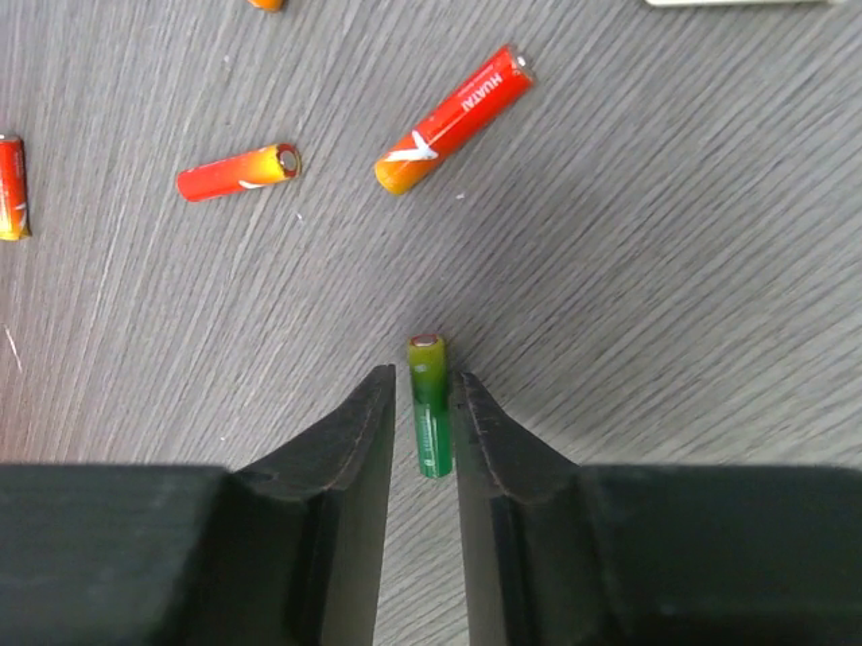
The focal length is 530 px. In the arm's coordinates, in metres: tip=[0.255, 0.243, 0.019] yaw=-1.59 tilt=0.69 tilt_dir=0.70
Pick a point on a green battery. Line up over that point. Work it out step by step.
Green battery: pixel (426, 349)
Where the gripper would land: (423, 386)
Gap right in the image ≈ 0.002 m
Gap up in the image ≈ 0.012 m
Image right, in the arm's axes = (cos(yaw), sin(yaw)) = (cos(-1.59), sin(-1.59)) = (-0.019, -1.000)
Image up, in the arm's axes = (-sin(yaw), cos(yaw)) = (1.000, -0.019)
Move = gap right × image right + gap up × image up = 0.002 × (-0.019, -1.000) + 0.012 × (1.000, -0.019) = (0.012, -0.002) m
Target = tip + move = (0.255, 0.243) + (0.012, -0.002) = (0.267, 0.241) m
Length of the move = √(0.012² + (-0.002)²) = 0.012 m
Lined up already (within 0.02 m)? 0.012 < 0.02, so yes
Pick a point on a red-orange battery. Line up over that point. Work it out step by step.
Red-orange battery: pixel (504, 77)
Where the gripper would land: (423, 386)
Gap right in the image ≈ 0.020 m
Gap up in the image ≈ 0.079 m
Image right, in the arm's axes = (cos(yaw), sin(yaw)) = (cos(-1.59), sin(-1.59)) = (-0.019, -1.000)
Image up, in the arm's axes = (-sin(yaw), cos(yaw)) = (1.000, -0.019)
Move = gap right × image right + gap up × image up = 0.020 × (-0.019, -1.000) + 0.079 × (1.000, -0.019) = (0.079, -0.022) m
Target = tip + move = (0.255, 0.243) + (0.079, -0.022) = (0.334, 0.221) m
Length of the move = √(0.079² + (-0.022)²) = 0.082 m
Lined up already (within 0.02 m)? 0.082 ≥ 0.02, so no
